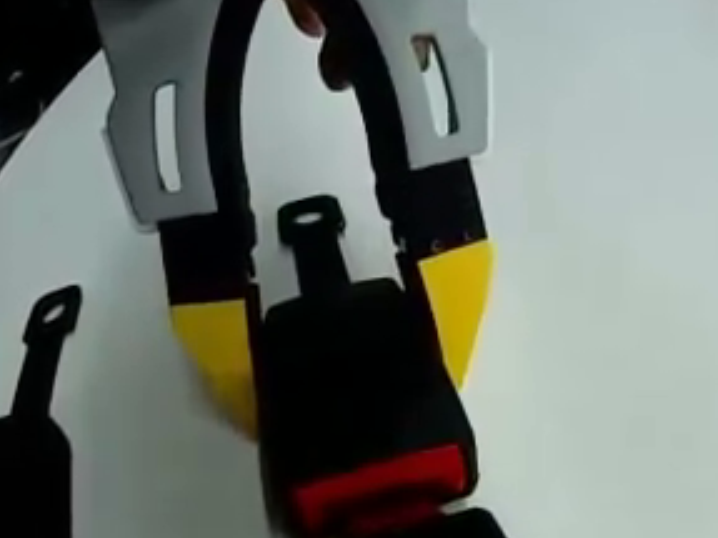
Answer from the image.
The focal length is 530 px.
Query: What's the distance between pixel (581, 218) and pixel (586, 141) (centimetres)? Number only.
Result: 8.4
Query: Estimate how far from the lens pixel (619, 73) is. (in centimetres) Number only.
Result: 37.5
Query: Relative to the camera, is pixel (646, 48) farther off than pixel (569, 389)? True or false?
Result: true
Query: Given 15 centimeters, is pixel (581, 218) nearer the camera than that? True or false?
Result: false
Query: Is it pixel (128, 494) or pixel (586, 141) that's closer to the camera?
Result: pixel (128, 494)
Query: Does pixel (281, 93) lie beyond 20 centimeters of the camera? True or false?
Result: true
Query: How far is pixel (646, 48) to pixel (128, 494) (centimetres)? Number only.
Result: 53.8
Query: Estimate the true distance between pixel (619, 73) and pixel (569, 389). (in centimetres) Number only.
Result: 32.8
